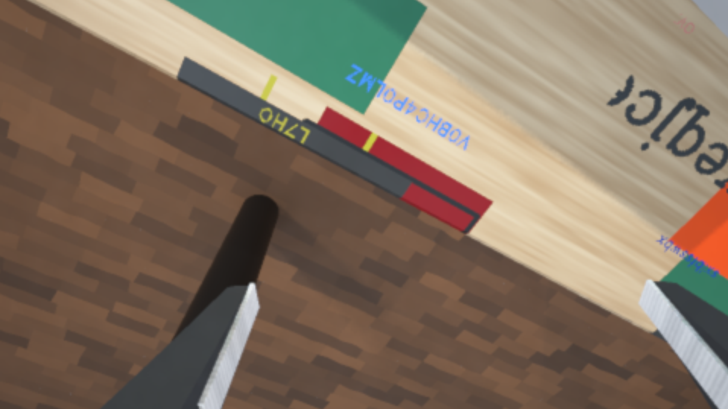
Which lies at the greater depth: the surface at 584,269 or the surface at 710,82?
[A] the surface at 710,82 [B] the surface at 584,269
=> [B] the surface at 584,269
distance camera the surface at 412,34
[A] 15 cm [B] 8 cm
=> [A] 15 cm
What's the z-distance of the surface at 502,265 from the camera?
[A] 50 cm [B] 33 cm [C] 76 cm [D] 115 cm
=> [D] 115 cm
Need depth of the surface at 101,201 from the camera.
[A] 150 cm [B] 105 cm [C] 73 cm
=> [B] 105 cm
